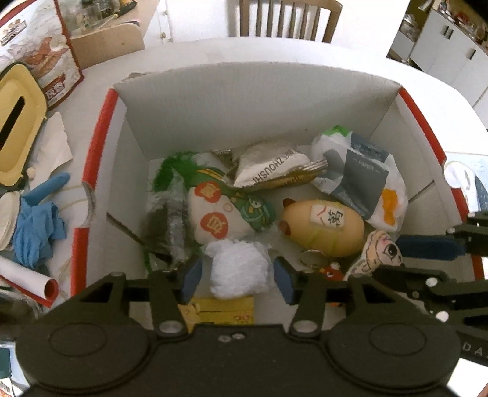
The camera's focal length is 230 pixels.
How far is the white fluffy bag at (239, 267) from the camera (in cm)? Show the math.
Physical size ≈ 4.3 cm
Opposite edges: (234, 239), (244, 296)
Apparent size = √((244 − 234)² + (296 − 239)²) = 58 px
Distance from the camera = focal length × physical size ÷ apparent size = 230 × 4.3 ÷ 58 = 17.1 cm
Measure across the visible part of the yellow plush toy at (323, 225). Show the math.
Physical size ≈ 4.0 cm
Opposite edges: (318, 250), (328, 201)
Apparent size = √((328 − 318)² + (250 − 201)²) = 50 px
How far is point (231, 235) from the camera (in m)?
0.175
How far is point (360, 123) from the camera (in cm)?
21.5
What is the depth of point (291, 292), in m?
0.097
